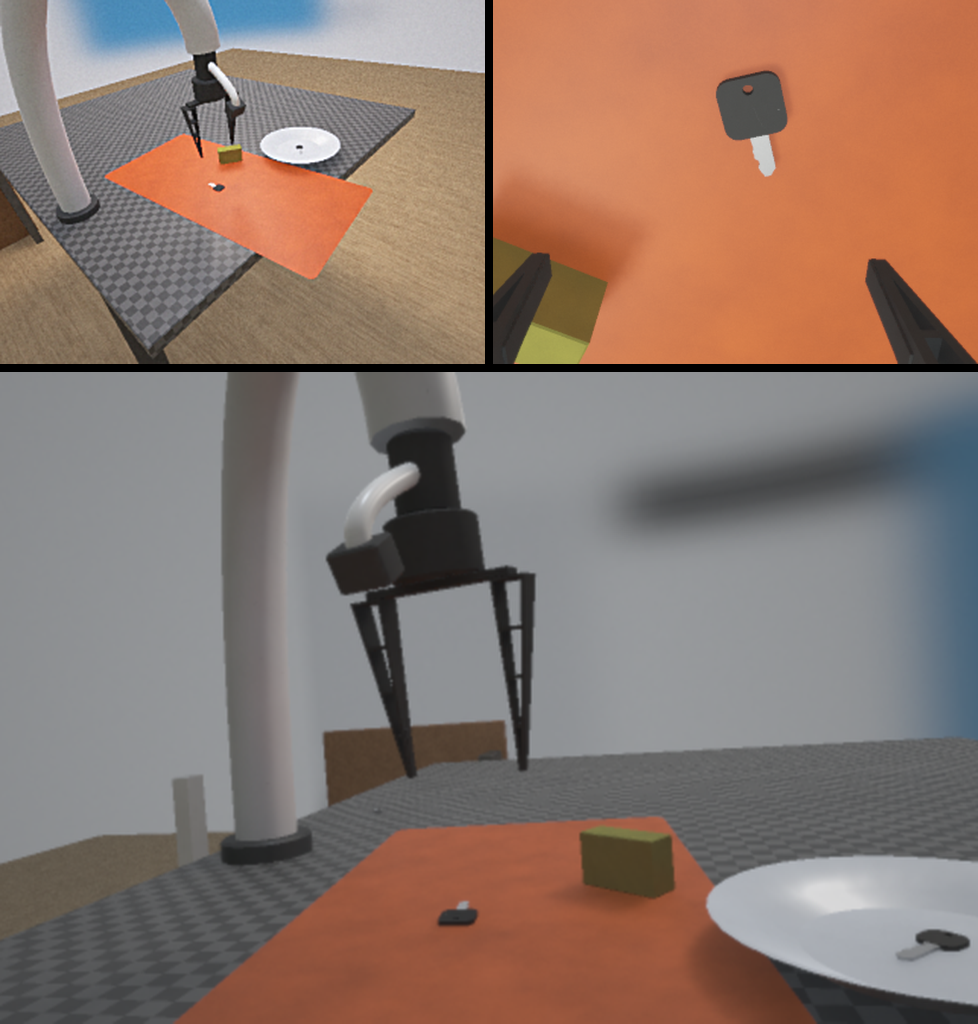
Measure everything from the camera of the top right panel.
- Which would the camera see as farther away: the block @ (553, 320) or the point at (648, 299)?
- the point at (648, 299)
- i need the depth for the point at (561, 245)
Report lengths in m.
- 0.257 m
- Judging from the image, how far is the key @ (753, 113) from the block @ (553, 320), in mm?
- 116 mm
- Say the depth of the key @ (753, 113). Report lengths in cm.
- 22.2 cm
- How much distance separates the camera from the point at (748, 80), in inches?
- 8.5 in
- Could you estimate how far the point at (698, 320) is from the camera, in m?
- 0.279 m
